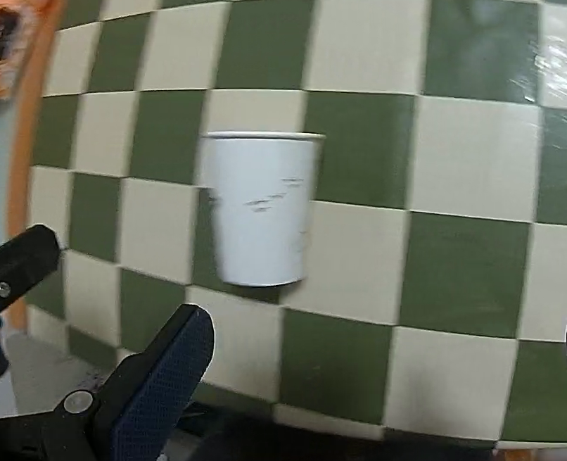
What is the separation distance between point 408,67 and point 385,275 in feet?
0.462

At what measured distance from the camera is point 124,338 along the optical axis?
0.373m

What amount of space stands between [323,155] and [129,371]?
0.228 metres

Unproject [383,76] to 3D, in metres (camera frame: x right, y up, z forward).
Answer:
(0.065, 0.104, 0.274)

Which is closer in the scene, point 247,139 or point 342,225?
point 247,139

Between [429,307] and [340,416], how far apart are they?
0.344 ft

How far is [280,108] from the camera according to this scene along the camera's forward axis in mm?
305

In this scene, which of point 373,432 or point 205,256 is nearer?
point 373,432

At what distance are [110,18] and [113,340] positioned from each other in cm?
31.0

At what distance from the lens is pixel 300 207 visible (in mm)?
259

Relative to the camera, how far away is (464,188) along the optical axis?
0.837ft

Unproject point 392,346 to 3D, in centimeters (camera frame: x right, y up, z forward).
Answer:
(7.0, -7.9, 27.6)

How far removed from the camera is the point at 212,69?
1.078 feet

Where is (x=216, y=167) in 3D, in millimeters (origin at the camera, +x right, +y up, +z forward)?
(-40, 36, 250)

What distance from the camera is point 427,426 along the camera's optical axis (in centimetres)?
26.9

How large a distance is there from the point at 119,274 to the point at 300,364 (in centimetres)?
18.1

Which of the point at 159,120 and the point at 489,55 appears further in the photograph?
the point at 159,120

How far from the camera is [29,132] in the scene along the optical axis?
434 millimetres

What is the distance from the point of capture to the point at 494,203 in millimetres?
248

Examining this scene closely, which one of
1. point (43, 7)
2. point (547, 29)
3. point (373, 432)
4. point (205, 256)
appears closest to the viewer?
point (547, 29)

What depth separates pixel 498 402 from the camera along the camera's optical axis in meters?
0.248

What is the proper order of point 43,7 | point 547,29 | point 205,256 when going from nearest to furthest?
point 547,29 < point 205,256 < point 43,7

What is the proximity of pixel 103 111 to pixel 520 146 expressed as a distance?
0.358 m
